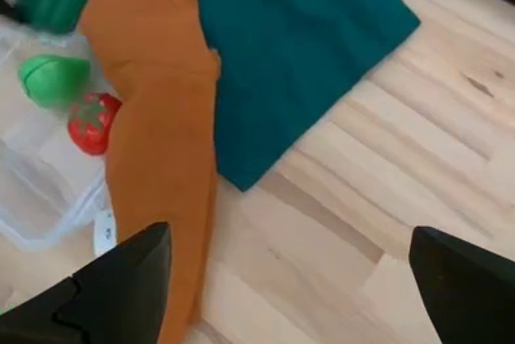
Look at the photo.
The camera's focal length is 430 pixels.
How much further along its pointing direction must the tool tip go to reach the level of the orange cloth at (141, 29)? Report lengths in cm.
28.5
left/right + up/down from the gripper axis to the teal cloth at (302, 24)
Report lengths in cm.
right: 4.0; up: 4.4
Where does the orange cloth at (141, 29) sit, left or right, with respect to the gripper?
left
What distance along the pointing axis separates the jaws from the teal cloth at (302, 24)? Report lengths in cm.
33.0
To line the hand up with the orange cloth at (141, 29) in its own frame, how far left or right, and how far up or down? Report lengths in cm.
left: 10.1; up: 4.1
